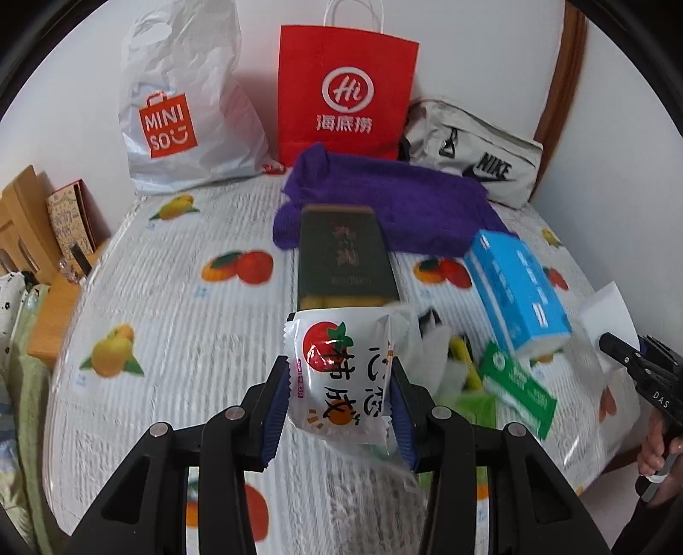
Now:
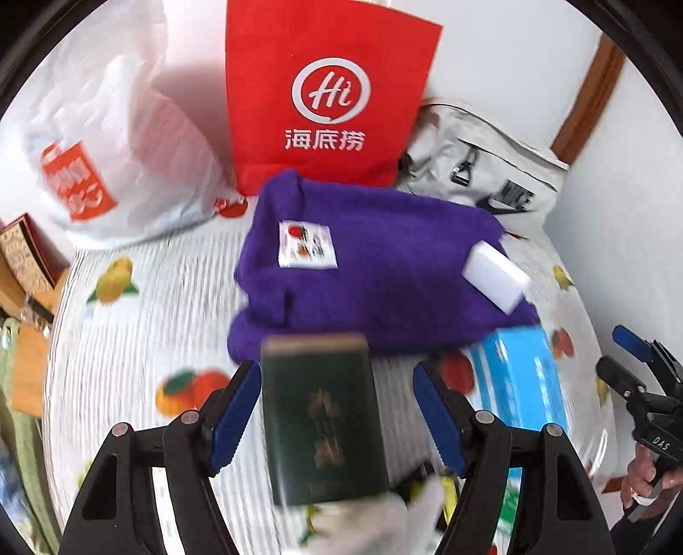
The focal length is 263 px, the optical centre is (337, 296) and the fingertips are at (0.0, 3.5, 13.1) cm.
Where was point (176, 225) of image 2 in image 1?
[234, 174]
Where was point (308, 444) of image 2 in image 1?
[332, 251]
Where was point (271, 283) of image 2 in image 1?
[309, 193]
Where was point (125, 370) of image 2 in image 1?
[178, 256]
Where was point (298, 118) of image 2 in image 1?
[326, 108]
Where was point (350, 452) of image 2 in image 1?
[364, 260]
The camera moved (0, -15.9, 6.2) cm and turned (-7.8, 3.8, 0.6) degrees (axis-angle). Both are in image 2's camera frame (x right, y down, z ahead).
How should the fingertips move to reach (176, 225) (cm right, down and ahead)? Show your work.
Same point in image 1: (234, 174)
Lens distortion: too large to triangulate
Depth ≈ 26.2 cm
Right of the camera ≈ -19.1 cm
Down from the camera ≈ -8.5 cm
Offset = (right, down, depth) - fingertips = (-19.1, -8.5, 26.2) - (0.0, 3.5, 13.1) = (-19.1, -12.0, 13.1) cm
If I closed now, would that point be between the fingertips? no
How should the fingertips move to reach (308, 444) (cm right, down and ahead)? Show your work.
Same point in image 1: (332, 251)
Lens distortion: too large to triangulate
Depth ≈ 14.6 cm
Right of the camera ≈ -1.8 cm
Down from the camera ≈ 9.3 cm
Offset = (right, down, depth) - fingertips = (-1.8, 9.3, 14.6) - (0.0, 3.5, 13.1) = (-1.8, 5.8, 1.5) cm
If I closed now, would that point be between the fingertips? no
